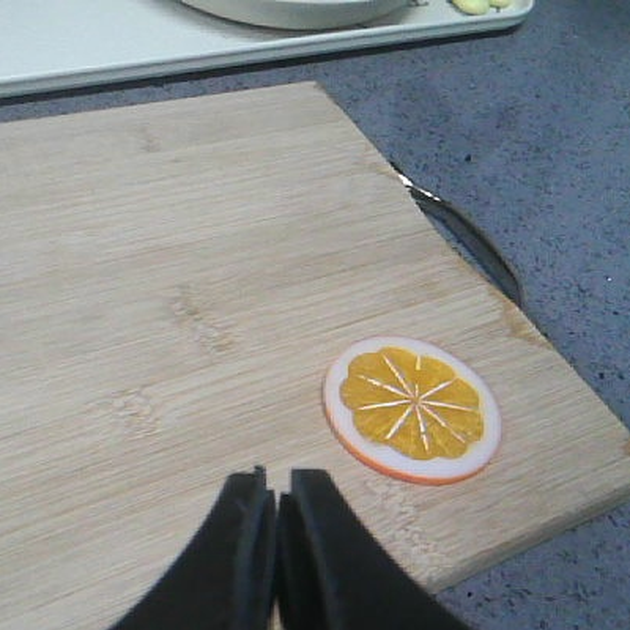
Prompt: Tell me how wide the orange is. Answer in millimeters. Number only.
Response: 58

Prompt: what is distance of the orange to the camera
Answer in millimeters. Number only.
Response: 248

